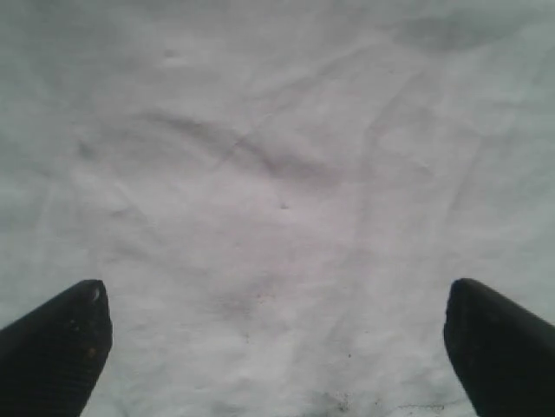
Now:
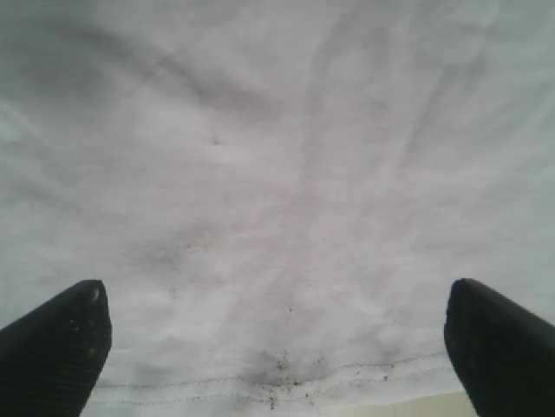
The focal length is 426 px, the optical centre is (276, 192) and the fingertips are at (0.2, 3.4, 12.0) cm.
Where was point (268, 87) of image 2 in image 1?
[327, 159]
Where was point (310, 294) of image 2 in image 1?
[367, 340]
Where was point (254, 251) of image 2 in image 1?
[316, 300]
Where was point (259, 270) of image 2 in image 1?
[321, 317]
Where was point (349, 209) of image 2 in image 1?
[400, 262]
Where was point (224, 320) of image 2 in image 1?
[289, 362]
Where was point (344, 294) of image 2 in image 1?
[397, 340]
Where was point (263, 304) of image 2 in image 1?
[324, 349]
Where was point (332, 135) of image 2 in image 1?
[382, 195]
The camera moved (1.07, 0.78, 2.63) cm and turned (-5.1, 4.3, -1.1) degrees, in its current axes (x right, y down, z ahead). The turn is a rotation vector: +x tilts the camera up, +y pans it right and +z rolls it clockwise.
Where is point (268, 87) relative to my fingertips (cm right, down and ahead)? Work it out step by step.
Match in image 1: (327, 159)
Lens distortion: small
Without the rotation = (327, 159) rotated by (5.1, -4.3, 1.1) degrees = (296, 121)
Parallax in y = 121 - 87 = 34 px
Pixels from centre = 121 - 192 = -71 px
Depth = (focal length * move down - pixels from centre * move ahead) / parallax = (426 * 0.78 - (-71) * 2.63) / 34 = (332.28 - (-186.73)) / 34 = 519.01 / 34 = 15.3 cm
Right of the camera = (x - centre x) * depth / focal length = (268 - 276) * 15.3 / 426 = -0.3 cm
Down from the camera = (y - centre y) * depth / focal length = (87 - 192) * 15.3 / 426 = -3.8 cm
Offset = (right, down, depth) - fingertips = (-0.3, -3.8, 15.3) - (0.2, 3.4, 12.0) = (-0.5, -7.2, 3.3) cm
Between the fingers? no
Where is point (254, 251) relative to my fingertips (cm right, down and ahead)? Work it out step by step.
Match in image 1: (316, 300)
Lens distortion: small
Without the rotation = (316, 300) rotated by (5.1, -4.3, 1.1) degrees = (282, 260)
Parallax in x = 282 - 254 = 28 px
Pixels from centre = 282 - 276 = 6 px
Depth = (focal length * move right - pixels from centre * move ahead) / parallax = (426 * 1.07 - 6 * 2.63) / 28 = (455.82 - 15.78) / 28 = 440.04 / 28 = 15.7 cm
Right of the camera = (x - centre x) * depth / focal length = (254 - 276) * 15.7 / 426 = -0.8 cm
Down from the camera = (y - centre y) * depth / focal length = (251 - 192) * 15.7 / 426 = 2.2 cm
Offset = (right, down, depth) - fingertips = (-0.8, 2.2, 15.7) - (0.2, 3.4, 12.0) = (-1.0, -1.2, 3.7) cm
Between the fingers? no
